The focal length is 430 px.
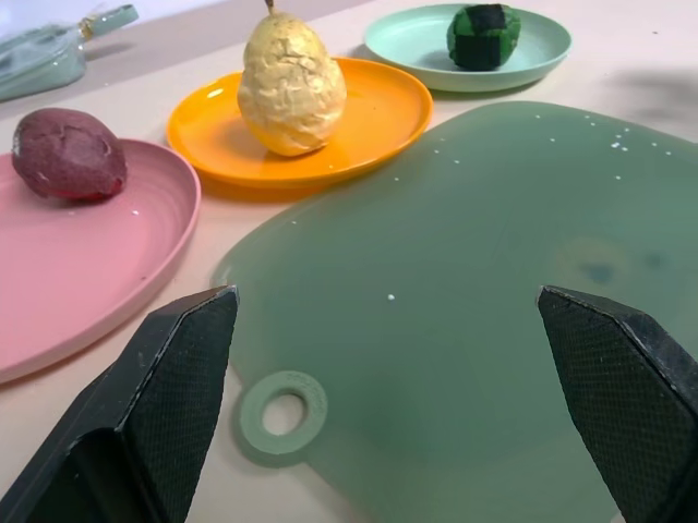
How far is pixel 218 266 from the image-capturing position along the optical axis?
22.4 centimetres

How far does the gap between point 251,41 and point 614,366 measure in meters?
0.261

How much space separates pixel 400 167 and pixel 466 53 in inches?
6.54

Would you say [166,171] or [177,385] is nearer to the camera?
[177,385]

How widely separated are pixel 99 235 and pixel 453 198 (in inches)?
8.13

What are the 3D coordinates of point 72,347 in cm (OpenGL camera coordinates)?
(-11.9, -3.8, -18.6)

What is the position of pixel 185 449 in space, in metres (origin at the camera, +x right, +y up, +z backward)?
(-0.027, -0.031, -0.071)

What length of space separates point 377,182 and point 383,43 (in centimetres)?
23.5

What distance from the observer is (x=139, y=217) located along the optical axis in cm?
25.6

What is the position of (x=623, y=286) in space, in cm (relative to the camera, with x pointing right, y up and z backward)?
(13.1, -1.2, -20.2)

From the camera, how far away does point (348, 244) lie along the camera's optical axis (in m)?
0.231

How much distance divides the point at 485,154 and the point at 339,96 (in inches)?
4.09

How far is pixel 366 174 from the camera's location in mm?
277

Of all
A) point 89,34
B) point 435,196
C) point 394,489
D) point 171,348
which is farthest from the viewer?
point 89,34

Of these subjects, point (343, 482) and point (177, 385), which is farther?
point (343, 482)

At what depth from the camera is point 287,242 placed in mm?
234

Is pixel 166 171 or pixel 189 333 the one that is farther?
pixel 166 171

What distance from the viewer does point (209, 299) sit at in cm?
8.5

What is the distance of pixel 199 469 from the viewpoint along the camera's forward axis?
0.075 meters

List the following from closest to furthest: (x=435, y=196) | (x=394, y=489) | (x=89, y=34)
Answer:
1. (x=394, y=489)
2. (x=435, y=196)
3. (x=89, y=34)

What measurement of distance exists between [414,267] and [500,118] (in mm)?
175

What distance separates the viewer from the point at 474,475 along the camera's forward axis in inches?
5.65

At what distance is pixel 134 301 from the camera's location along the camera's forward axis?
0.199 meters
